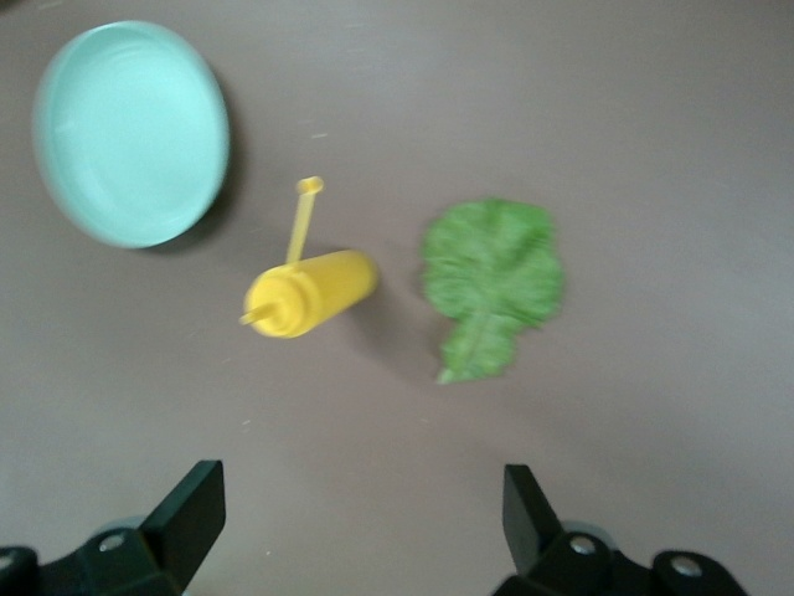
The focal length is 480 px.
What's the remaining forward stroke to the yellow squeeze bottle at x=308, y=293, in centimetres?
15.2
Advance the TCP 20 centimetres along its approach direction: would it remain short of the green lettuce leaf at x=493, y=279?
yes
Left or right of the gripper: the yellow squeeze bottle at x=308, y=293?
left
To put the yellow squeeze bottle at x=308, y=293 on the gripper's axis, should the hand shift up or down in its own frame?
up
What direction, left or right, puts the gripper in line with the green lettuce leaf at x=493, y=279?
right
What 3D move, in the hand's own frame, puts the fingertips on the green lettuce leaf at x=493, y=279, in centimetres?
right: 9.2, up: 4.8, forward: 25.2
